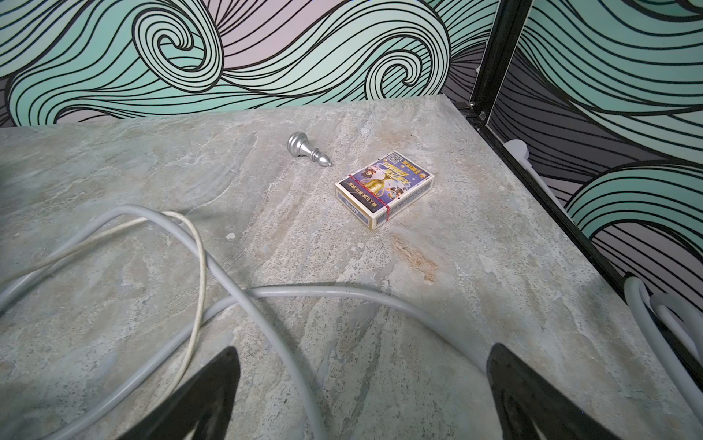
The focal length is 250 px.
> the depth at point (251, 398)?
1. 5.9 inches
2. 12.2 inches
1.
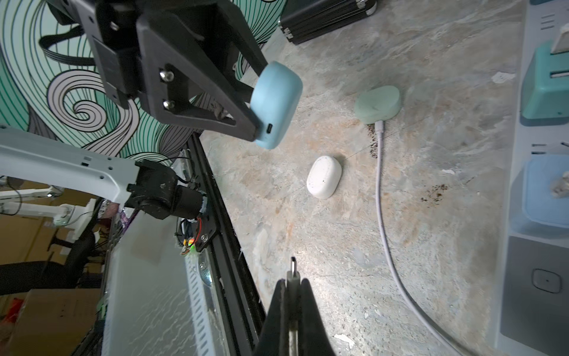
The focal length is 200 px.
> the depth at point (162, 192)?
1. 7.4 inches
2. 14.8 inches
2.
